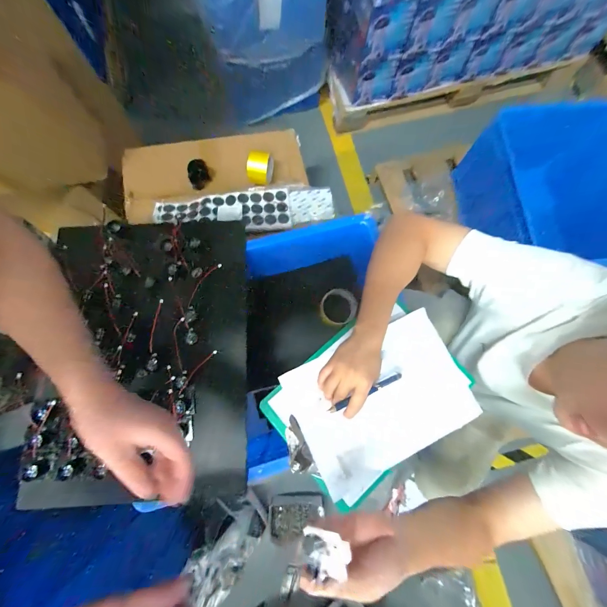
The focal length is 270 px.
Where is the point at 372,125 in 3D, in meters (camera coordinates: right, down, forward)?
(0.331, -0.854, 1.288)

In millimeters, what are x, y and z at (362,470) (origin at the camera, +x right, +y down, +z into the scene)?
(98, 278, 447)

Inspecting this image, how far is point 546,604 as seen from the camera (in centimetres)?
90.2

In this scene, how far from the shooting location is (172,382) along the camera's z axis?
455 millimetres

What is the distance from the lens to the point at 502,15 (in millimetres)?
999

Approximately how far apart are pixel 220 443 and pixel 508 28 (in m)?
1.74

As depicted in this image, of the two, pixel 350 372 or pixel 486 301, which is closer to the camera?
pixel 350 372

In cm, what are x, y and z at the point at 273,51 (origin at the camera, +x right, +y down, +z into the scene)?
(-11.9, -98.6, 105.0)

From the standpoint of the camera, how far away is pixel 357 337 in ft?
1.50

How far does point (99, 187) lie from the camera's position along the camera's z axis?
0.78 metres

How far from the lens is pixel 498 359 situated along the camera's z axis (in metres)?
0.54

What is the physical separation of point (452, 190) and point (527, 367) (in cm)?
84.5

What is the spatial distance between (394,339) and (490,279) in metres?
0.22

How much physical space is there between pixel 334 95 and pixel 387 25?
1.019 ft

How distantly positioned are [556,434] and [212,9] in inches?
59.75

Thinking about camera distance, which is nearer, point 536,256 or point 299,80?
point 536,256

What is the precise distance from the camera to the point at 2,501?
0.46 metres

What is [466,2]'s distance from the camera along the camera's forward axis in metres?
0.92

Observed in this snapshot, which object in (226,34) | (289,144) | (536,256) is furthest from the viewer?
(226,34)

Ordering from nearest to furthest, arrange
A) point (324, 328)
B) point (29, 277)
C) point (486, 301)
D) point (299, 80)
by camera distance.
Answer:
point (29, 277)
point (486, 301)
point (324, 328)
point (299, 80)

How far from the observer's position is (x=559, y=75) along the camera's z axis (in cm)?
132.3

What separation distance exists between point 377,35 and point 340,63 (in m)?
0.18

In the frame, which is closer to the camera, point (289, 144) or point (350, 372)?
point (350, 372)
